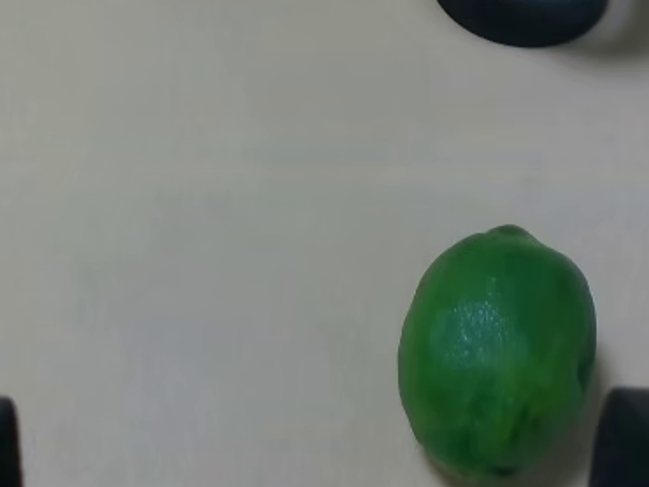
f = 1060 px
Prompt: From the camera's point of view, is the spot at pixel (x=14, y=344) more than 300 millimeters away?
A) Yes
B) No
Response: A

Prompt: The spot at pixel (x=21, y=156) and the spot at pixel (x=104, y=165): distance?
A) 11 millimeters
B) 34 millimeters
C) 7 millimeters
D) 20 millimeters
Response: B

Prompt: Which one's further back, the spot at pixel (x=179, y=179) or the spot at pixel (x=11, y=388)?
A) the spot at pixel (x=179, y=179)
B) the spot at pixel (x=11, y=388)
Response: A

Prompt: Give me the depth of the spot at pixel (x=642, y=466).
A) 110 millimeters
B) 166 millimeters
Response: A

Prompt: Between the spot at pixel (x=179, y=179) and the spot at pixel (x=11, y=388), how far is it?
A) 69 millimeters
B) 106 millimeters
C) 45 millimeters
Response: B

Prompt: Depth estimate for the spot at pixel (x=341, y=456), please.
A) 255 millimeters
B) 358 millimeters
Response: B

